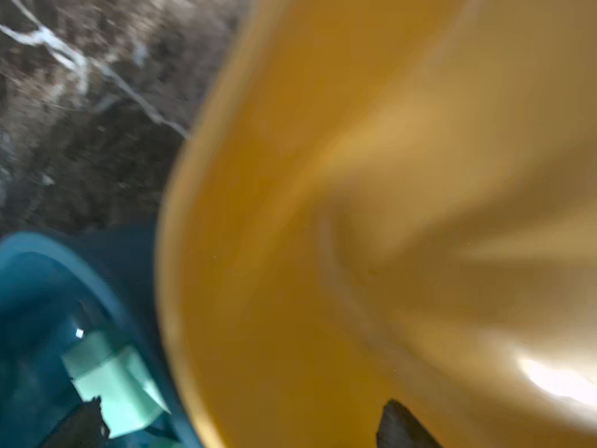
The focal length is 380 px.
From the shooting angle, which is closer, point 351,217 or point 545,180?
point 545,180

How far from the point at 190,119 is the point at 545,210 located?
11.5 centimetres

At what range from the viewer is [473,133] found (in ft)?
0.360

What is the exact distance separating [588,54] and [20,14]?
0.228 meters

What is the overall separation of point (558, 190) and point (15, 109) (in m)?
0.247

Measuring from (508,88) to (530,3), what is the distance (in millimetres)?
18

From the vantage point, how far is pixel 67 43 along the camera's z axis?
16.3 cm

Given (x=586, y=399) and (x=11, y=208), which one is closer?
(x=586, y=399)

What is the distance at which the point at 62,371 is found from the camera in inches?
7.68

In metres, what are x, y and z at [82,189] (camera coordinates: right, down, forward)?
(-0.114, -0.017, 0.187)

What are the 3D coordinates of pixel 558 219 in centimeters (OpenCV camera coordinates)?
(6.3, -0.2, 10.8)

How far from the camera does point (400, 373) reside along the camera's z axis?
0.133 meters

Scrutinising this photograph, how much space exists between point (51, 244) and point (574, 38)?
0.136m

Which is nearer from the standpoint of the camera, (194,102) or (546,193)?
(546,193)

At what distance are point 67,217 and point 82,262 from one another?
0.430ft

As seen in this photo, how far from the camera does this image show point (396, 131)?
0.117m

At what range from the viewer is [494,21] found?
0.100 meters

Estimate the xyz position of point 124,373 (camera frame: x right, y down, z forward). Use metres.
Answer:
(-0.077, 0.061, 0.162)

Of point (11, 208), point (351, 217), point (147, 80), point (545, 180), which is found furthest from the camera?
point (11, 208)

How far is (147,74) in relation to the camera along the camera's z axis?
14.8cm

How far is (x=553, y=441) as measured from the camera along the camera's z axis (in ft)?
0.410

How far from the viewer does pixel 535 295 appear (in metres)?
0.116

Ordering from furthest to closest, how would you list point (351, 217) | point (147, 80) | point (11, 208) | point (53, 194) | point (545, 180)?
point (11, 208) > point (53, 194) > point (147, 80) > point (351, 217) > point (545, 180)
